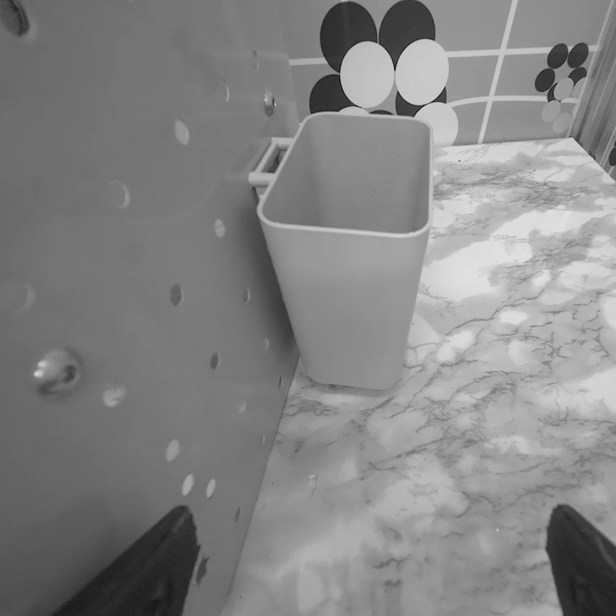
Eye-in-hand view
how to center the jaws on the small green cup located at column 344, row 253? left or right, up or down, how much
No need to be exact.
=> 1 cm to the left, then 5 cm up
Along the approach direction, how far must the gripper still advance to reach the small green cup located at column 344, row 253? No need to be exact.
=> 6 cm
